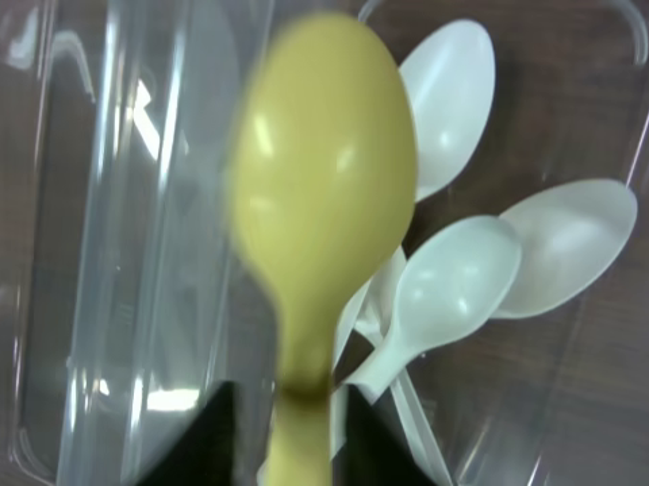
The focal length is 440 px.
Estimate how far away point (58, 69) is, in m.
0.213
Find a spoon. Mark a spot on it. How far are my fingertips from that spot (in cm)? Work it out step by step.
Where the fingertips would meet: pixel (288, 402), depth ≈ 9.5 cm
Spoon: pixel (448, 68), depth ≈ 14.8 cm
Ahead = object depth - fingertip depth = 14.8 - 9.5 = 5.3 cm
Right of the fingertips ≈ 5.4 cm
Down from the fingertips ≈ -9.4 cm
Straight-line distance = √(ahead² + right² + down²) = √(5.3² + 5.4² + (-9.4)²) = 12.1 cm
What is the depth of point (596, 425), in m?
0.167
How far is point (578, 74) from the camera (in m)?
0.154
